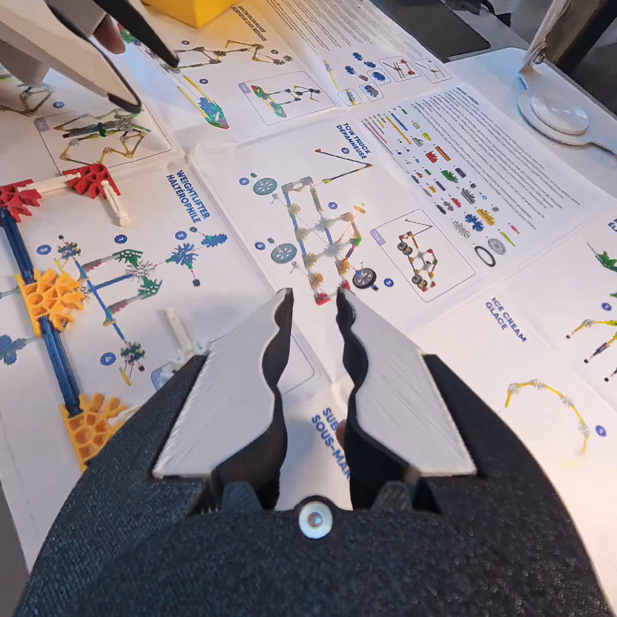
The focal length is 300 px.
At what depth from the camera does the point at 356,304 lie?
121 millimetres

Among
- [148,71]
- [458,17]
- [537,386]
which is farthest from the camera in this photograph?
[458,17]

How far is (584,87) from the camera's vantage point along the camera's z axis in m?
1.86

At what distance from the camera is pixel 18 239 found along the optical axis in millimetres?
173

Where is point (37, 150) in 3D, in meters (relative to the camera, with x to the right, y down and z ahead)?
(-0.172, -0.100, 0.207)

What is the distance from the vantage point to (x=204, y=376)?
0.283 ft

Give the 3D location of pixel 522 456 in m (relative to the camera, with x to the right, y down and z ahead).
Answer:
(0.047, 0.032, 0.063)

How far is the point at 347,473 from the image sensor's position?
0.484 feet

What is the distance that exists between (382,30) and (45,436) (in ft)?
1.50

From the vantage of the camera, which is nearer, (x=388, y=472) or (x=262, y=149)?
(x=388, y=472)

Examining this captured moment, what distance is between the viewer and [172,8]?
28.3 cm

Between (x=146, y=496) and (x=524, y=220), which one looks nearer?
(x=146, y=496)

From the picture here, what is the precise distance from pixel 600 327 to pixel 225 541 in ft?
0.88

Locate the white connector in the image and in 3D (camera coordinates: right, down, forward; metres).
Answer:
[184,341], at (-0.065, 0.018, 0.164)

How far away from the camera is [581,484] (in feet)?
0.51

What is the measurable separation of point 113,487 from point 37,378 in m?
0.13

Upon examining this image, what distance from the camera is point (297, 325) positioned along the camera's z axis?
179 mm

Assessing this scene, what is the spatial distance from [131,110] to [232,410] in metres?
0.20
